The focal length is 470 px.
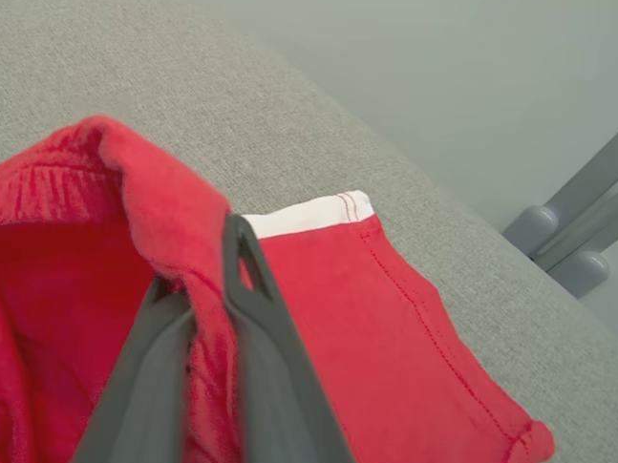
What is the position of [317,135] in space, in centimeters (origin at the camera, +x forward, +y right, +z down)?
(35.3, 0.6, -7.1)

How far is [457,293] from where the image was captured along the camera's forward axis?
295 mm

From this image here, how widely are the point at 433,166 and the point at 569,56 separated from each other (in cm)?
20.5

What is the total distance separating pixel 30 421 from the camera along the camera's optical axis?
13.6cm

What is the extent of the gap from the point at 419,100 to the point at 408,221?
402 millimetres

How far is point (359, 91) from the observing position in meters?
0.73

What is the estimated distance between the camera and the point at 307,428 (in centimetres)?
6.3

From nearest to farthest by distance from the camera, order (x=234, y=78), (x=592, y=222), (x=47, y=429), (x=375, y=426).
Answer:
(x=47, y=429) → (x=375, y=426) → (x=234, y=78) → (x=592, y=222)

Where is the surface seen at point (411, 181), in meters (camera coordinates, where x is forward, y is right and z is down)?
(0.363, 0.071, -0.036)

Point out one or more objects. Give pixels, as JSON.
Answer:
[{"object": "red fabric", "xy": [118, 299]}]

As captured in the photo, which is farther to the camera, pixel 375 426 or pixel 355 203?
pixel 355 203

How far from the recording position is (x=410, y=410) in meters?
0.23

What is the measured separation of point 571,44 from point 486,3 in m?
0.10

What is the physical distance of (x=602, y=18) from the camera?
52.0 cm

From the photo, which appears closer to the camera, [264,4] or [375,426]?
[375,426]

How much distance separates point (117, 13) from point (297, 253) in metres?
0.28

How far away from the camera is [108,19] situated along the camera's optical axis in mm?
361

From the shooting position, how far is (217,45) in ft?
1.29
